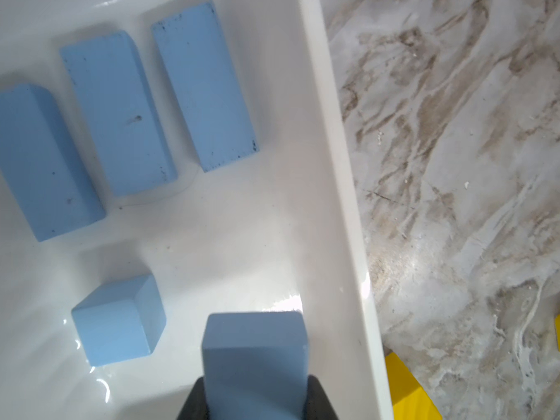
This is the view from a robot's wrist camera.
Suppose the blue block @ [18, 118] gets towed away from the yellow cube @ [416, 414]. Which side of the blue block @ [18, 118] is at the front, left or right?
left
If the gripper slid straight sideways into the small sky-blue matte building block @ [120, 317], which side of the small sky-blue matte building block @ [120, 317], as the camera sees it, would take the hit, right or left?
right
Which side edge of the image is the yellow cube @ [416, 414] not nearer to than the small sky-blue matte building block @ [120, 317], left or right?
left
